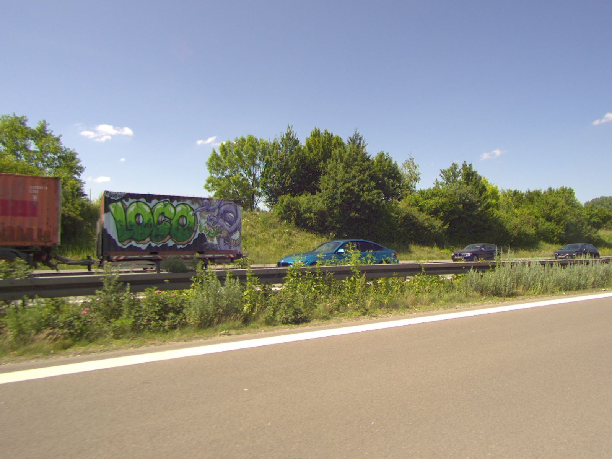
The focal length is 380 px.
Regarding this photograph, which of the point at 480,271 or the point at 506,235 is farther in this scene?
the point at 506,235

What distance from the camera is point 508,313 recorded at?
7.22 metres

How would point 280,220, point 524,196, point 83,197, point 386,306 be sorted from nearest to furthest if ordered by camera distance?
point 386,306 < point 83,197 < point 280,220 < point 524,196

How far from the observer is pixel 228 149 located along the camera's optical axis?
41361 millimetres

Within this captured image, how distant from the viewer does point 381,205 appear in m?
39.6

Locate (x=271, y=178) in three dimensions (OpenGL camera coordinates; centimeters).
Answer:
(-360, 503, -3881)

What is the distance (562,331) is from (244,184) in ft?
119

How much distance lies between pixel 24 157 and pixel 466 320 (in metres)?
34.2

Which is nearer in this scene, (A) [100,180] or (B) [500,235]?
(A) [100,180]

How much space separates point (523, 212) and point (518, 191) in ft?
61.4

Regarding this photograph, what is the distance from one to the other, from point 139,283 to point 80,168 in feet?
114

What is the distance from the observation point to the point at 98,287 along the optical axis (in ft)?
19.0

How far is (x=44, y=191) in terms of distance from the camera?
561 inches

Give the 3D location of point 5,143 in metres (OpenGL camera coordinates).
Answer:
(-25.80, 7.12, -31.89)

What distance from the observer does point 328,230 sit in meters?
37.2

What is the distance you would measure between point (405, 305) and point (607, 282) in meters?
9.26

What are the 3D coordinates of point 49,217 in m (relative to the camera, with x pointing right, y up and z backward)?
(-9.87, 0.45, -14.31)

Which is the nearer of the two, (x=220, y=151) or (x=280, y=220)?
(x=280, y=220)

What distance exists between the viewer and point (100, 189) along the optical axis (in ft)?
50.0

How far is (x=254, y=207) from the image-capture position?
18981mm

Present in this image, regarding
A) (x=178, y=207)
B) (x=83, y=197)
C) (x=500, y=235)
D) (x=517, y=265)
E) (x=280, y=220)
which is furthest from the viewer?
(x=500, y=235)

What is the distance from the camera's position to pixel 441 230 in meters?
43.9

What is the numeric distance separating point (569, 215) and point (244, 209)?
58225mm
